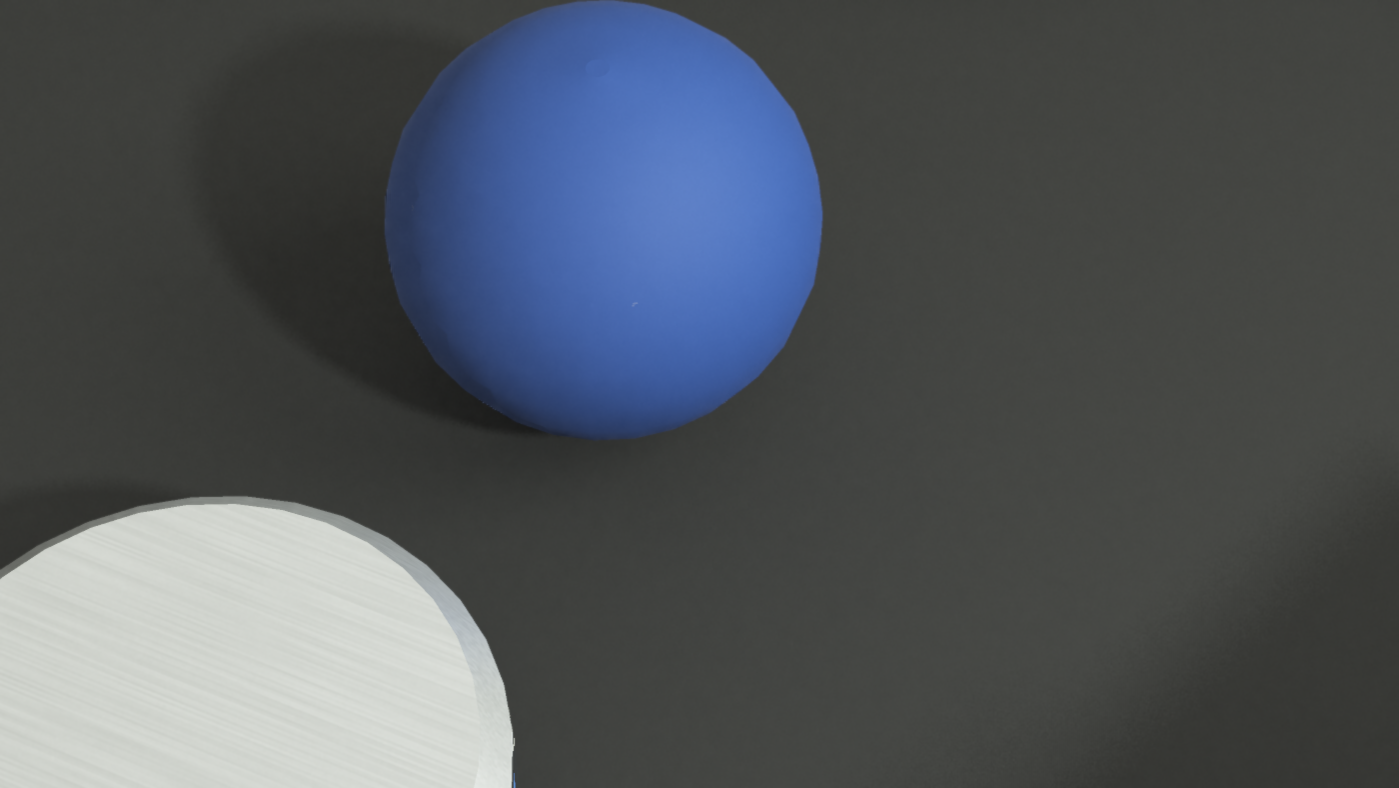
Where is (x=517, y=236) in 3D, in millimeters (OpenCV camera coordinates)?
(-26, -22, 336)

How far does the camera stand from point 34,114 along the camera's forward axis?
16.75 inches

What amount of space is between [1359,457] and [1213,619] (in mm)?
41

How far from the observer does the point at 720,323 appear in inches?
13.55

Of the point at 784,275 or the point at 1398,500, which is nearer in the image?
the point at 784,275

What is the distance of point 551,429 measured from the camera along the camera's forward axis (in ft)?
1.18

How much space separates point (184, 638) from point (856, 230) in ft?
0.47

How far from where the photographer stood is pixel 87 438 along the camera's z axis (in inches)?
15.11

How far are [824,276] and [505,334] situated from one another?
79 millimetres

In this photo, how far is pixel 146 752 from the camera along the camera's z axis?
0.31 meters

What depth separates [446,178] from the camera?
342 mm

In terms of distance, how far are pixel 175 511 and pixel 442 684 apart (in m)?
0.05

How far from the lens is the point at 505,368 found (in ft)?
1.14

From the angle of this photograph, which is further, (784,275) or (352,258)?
(352,258)

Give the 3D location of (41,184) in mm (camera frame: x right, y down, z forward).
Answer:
(-114, -36, 416)

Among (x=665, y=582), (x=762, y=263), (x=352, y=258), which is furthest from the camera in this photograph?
(x=352, y=258)

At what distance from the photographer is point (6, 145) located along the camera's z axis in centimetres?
42.1

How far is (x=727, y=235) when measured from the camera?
0.34m

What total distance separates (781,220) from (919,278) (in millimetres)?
62

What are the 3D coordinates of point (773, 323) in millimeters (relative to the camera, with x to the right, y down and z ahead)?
(11, -10, 353)

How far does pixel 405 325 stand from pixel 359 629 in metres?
0.09

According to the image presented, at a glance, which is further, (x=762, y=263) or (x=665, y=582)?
(x=665, y=582)

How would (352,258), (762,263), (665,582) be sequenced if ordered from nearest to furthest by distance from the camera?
(762,263)
(665,582)
(352,258)
